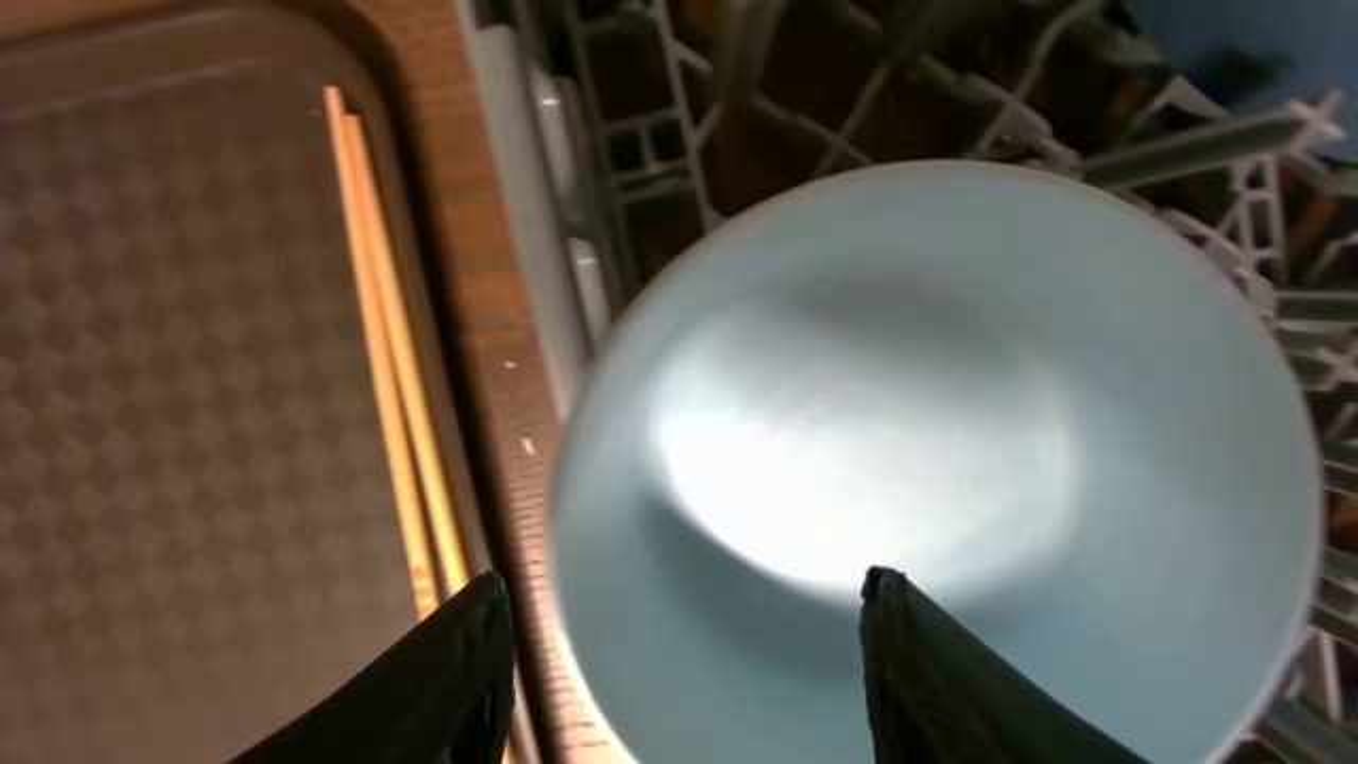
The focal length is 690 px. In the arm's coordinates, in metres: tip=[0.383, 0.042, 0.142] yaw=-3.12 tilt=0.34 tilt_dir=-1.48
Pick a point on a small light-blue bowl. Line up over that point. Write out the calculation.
Small light-blue bowl: pixel (934, 448)
Going straight down, the gripper lands at: (679, 521)
Error right in the picture: about 0.053 m
Error up in the picture: about 0.016 m
Picture right, in the arm's axes = (cos(yaw), sin(yaw)) = (cos(-3.12), sin(-3.12)) = (-1.000, -0.022)
Picture up, in the arm's axes = (-sin(yaw), cos(yaw)) = (0.022, -1.000)
Move = error right * picture right + error up * picture up = 0.053 * (-1.000, -0.022) + 0.016 * (0.022, -1.000) = (-0.053, -0.017) m
Target = tip + move = (0.383, 0.042) + (-0.053, -0.017) = (0.330, 0.025) m
Distance to move = sqrt((-0.053)^2 + (-0.017)^2) = 0.056 m
Already lined up (within 0.02 m)? 0.056 >= 0.02, so no
